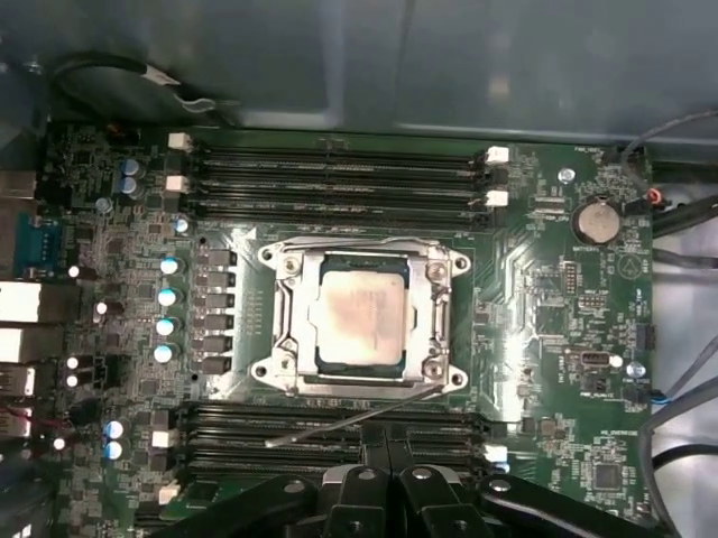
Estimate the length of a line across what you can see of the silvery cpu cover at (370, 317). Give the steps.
True size ≈ 8.2 cm
Opposite edges: (274, 316), (449, 319)
Apparent size = √((449 - 274)² + (319 - 316)²) = 175 px
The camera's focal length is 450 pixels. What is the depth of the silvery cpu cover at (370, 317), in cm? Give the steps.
Depth = focal length × true size / apparent size = 450 × 8.2 / 175 = 21.1 cm
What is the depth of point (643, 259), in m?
0.219
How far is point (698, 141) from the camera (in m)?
0.215
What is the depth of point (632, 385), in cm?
21.4
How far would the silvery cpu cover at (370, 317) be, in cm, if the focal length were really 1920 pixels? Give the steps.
Depth = focal length × true size / apparent size = 1920 × 8.2 / 175 = 90.0 cm
